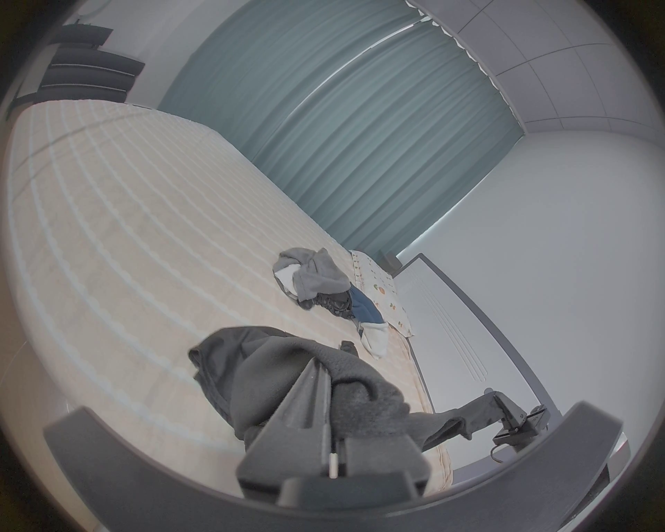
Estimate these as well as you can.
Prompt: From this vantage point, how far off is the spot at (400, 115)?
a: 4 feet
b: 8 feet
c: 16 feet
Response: a

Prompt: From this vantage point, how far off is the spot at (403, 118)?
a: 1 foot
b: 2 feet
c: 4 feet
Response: c

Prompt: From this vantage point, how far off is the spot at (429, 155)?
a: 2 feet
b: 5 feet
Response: b

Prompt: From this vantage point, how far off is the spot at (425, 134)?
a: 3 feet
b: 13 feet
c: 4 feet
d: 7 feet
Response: c

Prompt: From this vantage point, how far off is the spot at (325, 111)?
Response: 4 feet

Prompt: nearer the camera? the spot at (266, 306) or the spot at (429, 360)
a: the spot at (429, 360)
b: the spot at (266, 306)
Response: b

